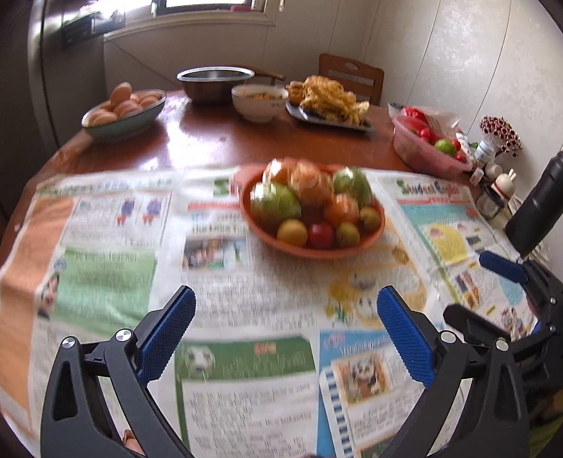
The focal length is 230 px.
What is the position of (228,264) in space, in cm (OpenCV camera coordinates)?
(-4.7, 3.2, 19.4)

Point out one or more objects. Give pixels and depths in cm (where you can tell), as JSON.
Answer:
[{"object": "pink basin", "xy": [425, 159], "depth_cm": 35.2}, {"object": "orange bowl", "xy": [315, 252], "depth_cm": 18.8}, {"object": "black bottle", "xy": [542, 210]}]

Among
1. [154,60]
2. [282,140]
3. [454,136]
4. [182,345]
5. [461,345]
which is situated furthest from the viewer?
[154,60]

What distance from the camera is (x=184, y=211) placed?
225mm

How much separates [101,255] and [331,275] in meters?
0.228

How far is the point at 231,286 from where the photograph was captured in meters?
0.181

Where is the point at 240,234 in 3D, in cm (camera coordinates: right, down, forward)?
(-4.0, 0.5, 21.8)

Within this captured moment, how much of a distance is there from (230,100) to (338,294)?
1.517ft

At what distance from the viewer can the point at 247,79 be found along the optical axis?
425mm

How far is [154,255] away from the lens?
186 millimetres

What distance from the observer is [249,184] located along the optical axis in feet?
0.759

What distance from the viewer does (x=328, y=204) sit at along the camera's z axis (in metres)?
0.218

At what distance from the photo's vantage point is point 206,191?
0.246 m

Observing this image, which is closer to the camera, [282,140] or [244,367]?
[244,367]

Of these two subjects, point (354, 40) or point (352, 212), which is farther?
point (354, 40)

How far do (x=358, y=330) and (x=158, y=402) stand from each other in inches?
6.67

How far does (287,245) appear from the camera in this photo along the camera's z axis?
194mm

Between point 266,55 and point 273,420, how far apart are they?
54.25 inches
